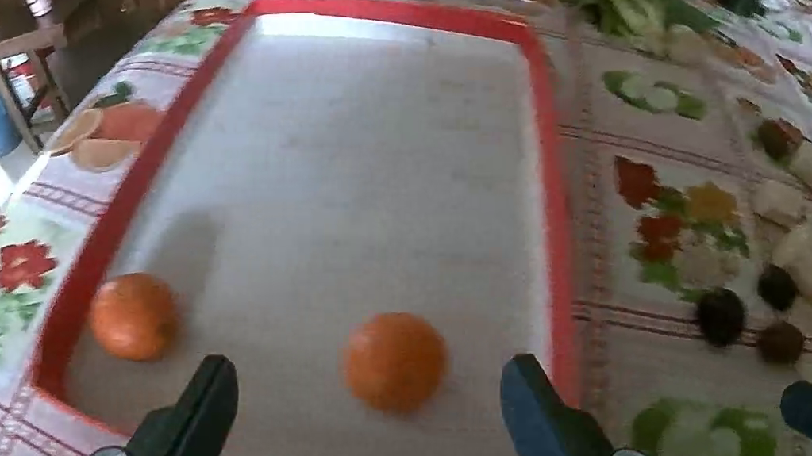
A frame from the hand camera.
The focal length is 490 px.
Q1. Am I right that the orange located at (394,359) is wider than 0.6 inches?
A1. yes

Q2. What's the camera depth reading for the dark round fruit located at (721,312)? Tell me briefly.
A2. Estimated at 7.0 inches.

